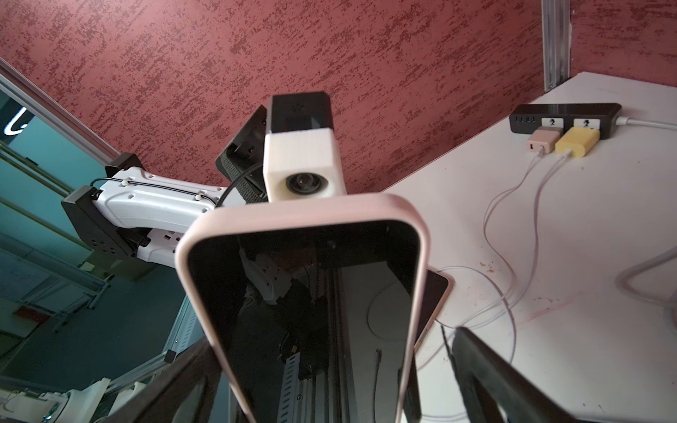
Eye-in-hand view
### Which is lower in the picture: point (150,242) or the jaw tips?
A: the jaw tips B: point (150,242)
A

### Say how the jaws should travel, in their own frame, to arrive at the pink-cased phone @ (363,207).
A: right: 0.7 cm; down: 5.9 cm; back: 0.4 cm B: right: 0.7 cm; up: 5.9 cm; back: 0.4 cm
B

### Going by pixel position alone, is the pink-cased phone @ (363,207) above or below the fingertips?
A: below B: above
B

